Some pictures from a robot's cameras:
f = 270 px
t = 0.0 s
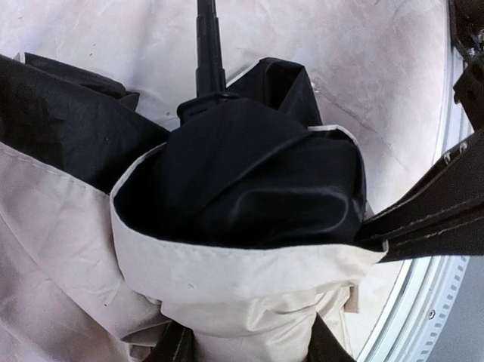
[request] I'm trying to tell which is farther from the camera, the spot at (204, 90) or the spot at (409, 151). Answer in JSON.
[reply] {"value": "spot at (409, 151)"}
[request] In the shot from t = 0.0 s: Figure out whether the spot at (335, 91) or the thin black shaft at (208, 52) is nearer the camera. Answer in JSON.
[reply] {"value": "thin black shaft at (208, 52)"}
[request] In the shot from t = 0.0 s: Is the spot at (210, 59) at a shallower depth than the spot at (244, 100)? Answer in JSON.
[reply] {"value": false}
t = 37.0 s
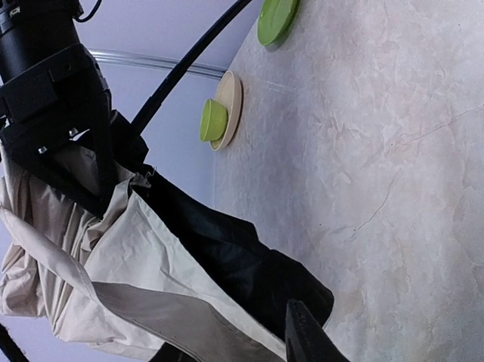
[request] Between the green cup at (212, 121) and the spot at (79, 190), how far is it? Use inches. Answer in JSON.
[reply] {"value_in": 19.6}
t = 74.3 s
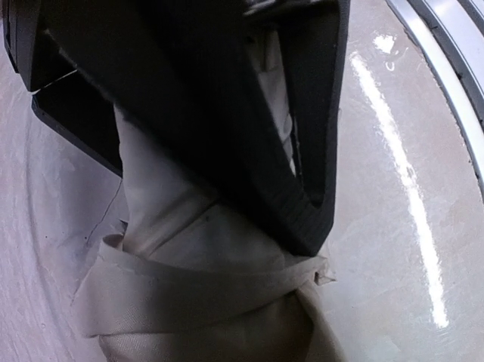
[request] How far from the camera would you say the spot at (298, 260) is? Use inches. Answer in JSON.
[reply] {"value_in": 2.8}
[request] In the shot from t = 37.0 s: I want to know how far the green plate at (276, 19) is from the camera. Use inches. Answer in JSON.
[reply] {"value_in": 16.2}
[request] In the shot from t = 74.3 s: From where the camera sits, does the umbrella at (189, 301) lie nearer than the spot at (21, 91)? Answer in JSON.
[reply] {"value": true}
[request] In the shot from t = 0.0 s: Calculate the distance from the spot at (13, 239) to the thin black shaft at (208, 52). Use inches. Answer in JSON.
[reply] {"value_in": 5.2}
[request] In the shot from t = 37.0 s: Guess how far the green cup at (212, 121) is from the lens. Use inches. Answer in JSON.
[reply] {"value_in": 24.3}
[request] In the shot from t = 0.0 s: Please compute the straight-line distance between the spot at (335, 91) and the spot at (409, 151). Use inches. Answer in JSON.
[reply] {"value_in": 3.3}
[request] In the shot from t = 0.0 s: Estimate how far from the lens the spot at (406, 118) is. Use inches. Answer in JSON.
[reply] {"value_in": 7.2}
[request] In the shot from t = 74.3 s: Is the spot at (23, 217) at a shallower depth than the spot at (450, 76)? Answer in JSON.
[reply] {"value": false}
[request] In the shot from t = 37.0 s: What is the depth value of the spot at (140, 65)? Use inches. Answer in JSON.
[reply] {"value_in": 30.3}
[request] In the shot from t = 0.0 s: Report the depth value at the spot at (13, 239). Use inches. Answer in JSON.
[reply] {"value_in": 4.0}
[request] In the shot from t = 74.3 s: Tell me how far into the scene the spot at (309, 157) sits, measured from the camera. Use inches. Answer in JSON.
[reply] {"value_in": 2.7}
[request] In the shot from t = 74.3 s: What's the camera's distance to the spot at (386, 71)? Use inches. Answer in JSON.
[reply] {"value_in": 3.7}
